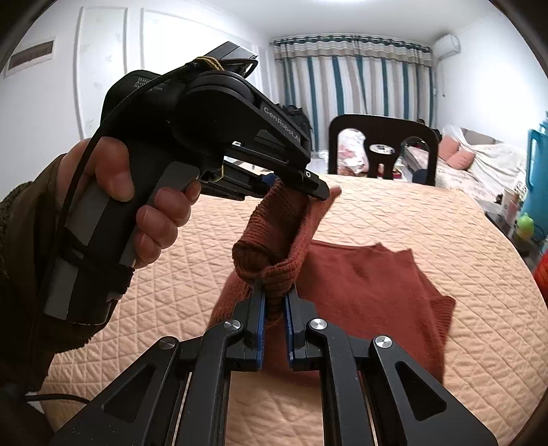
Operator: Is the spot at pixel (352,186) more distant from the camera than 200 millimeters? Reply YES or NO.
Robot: YES.
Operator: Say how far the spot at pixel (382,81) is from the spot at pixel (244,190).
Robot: Around 4294 millimeters.
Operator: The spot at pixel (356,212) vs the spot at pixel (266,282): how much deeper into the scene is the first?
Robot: Around 255 millimeters.
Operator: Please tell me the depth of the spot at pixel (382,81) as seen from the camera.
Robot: Around 2746 millimeters.
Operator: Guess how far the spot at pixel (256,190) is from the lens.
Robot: Around 167 millimeters.
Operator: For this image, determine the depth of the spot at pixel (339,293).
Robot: Around 201 millimeters.
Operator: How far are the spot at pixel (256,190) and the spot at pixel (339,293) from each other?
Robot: Around 131 millimeters.
